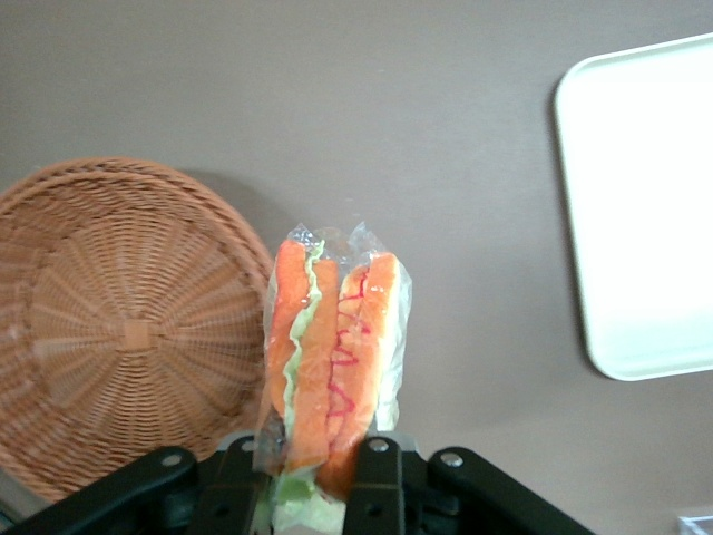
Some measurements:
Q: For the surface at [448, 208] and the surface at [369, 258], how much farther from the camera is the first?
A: 203 mm
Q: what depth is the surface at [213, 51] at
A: 367 mm
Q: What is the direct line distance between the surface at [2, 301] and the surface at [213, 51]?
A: 279 mm
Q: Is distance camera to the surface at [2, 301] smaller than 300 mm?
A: Nope
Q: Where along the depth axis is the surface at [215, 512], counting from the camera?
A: 85 mm
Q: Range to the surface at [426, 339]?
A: 378 mm
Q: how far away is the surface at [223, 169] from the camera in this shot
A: 375 mm
